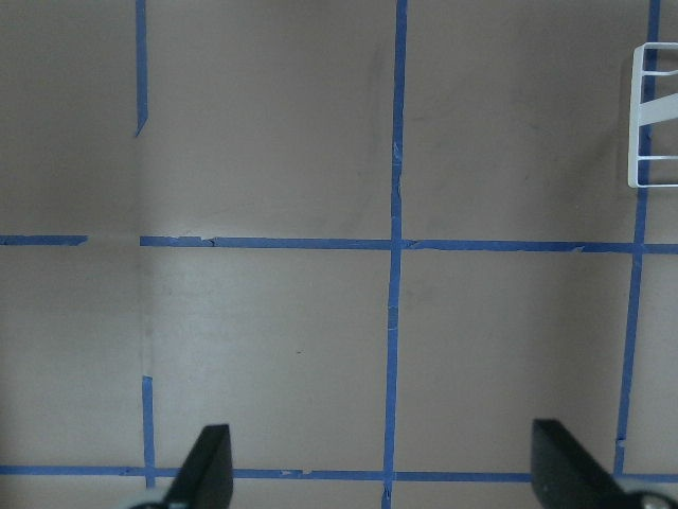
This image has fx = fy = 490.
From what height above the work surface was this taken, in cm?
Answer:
48.1 cm
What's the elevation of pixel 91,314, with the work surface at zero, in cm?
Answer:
0.0 cm
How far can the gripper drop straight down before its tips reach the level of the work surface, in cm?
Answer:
32.8 cm
